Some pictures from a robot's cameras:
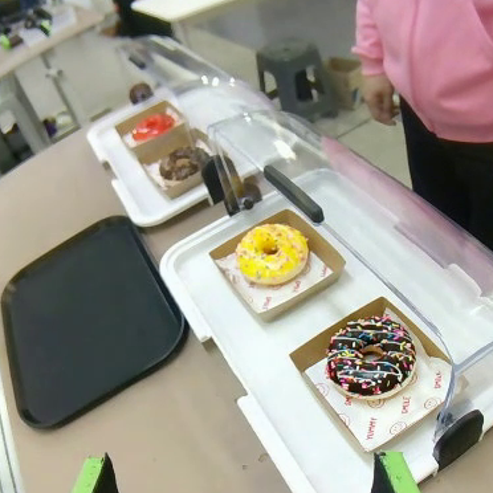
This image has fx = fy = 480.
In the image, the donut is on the right.
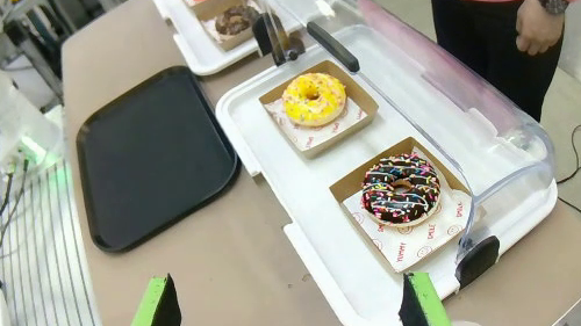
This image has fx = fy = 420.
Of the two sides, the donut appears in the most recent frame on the right.
